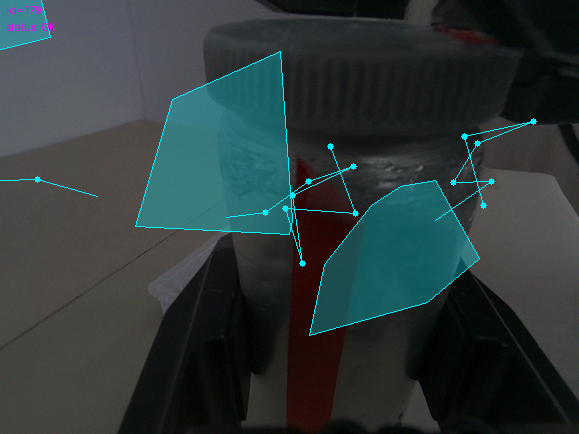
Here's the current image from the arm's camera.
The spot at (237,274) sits 70 millimetres from the camera.
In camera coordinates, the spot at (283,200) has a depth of 56 millimetres.
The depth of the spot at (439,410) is 68 millimetres.
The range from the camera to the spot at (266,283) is 61 millimetres.
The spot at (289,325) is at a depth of 60 millimetres.
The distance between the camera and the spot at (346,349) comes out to 62 millimetres.
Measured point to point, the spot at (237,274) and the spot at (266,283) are 11 millimetres apart.
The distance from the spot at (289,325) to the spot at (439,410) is 35 millimetres.
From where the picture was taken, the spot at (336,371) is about 64 millimetres away.
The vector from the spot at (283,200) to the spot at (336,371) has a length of 33 millimetres.
